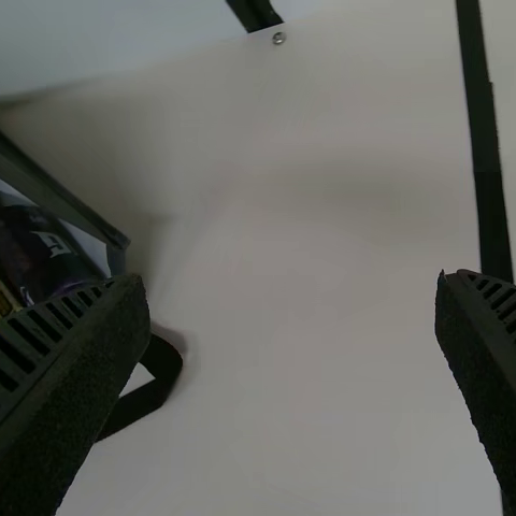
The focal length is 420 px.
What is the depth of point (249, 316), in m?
0.33
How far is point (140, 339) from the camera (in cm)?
11.1
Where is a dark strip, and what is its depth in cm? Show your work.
Location: (495, 244)
Edges: (470, 142), (497, 139)
Size in the image = √((497 - 470)² + (142 - 139)²) = 27 px
Actual size ≈ 1.8 cm
Distance from the camera = focal length · actual size / size in the image = 420 · 1.8 / 27 = 28.0 cm
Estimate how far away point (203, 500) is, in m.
0.31
